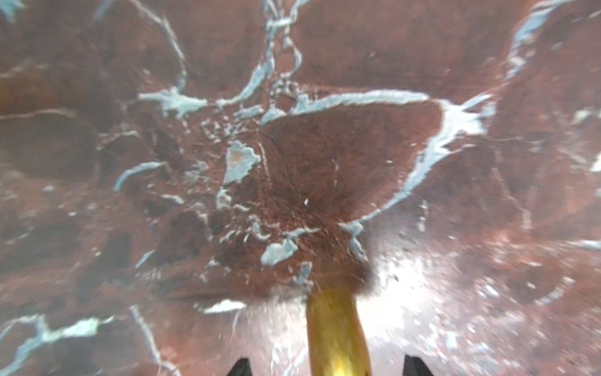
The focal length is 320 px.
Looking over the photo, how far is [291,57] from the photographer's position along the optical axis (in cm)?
10.0

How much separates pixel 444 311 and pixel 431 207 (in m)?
0.04

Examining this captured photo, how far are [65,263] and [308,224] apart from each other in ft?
0.27

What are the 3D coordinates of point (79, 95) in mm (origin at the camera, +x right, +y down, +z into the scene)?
(-66, -26, 104)

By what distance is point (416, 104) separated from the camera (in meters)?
0.10

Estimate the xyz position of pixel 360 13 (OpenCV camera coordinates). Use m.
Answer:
(0.019, -0.050, 0.097)

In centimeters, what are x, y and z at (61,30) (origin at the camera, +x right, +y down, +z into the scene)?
(-6.9, -4.3, 10.0)

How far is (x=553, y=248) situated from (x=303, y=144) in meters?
0.10

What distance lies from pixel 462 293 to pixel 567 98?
73mm

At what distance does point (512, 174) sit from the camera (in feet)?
0.35

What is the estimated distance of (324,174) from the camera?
10.8 centimetres

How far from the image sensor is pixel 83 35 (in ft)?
0.33

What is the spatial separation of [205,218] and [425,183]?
2.99 inches

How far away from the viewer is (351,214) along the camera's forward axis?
0.11 m

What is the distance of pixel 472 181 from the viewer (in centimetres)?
10.7

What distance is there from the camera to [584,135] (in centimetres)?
10.3

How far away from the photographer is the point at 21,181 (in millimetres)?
110

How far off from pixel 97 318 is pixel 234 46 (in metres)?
0.10

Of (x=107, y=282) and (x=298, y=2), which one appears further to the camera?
(x=107, y=282)
